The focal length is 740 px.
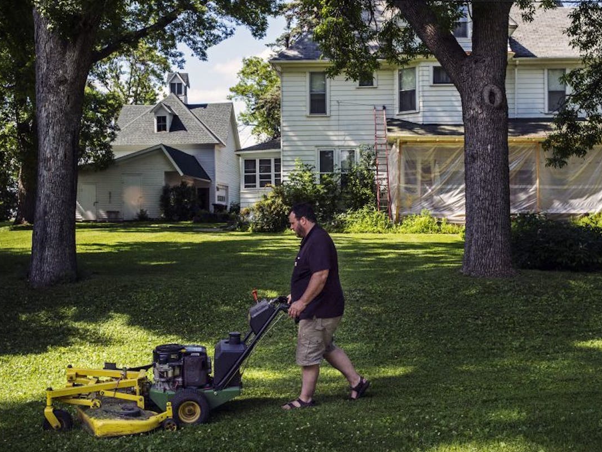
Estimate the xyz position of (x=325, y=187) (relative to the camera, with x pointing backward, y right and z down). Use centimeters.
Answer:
(-2616, 87, -136)

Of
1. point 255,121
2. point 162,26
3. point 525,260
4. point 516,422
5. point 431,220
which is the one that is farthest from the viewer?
point 255,121

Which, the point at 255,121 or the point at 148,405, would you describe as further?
the point at 255,121

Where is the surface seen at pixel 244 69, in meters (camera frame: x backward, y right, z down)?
(-52.28, -3.97, -11.06)

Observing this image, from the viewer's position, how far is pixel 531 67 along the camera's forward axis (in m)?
27.0

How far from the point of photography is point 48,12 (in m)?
12.4

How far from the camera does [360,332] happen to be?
10001 millimetres

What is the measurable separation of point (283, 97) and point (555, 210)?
10877 millimetres

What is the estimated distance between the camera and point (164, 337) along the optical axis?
10054mm

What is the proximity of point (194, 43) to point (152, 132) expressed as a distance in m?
28.2

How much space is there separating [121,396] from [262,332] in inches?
49.4

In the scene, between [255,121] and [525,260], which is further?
[255,121]

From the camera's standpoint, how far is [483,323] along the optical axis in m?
10.1

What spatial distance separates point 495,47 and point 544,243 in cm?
345

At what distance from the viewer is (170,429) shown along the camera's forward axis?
5965mm

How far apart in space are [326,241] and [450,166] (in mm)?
19141

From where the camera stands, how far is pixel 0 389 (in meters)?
8.04

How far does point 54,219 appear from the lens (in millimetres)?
12928

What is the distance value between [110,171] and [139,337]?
3069 centimetres

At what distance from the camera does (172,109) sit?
151 feet

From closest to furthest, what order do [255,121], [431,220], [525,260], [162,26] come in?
[525,260], [162,26], [431,220], [255,121]

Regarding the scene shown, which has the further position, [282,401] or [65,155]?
[65,155]

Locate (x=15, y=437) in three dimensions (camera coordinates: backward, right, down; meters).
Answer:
(-6.05, -2.27, 1.68)
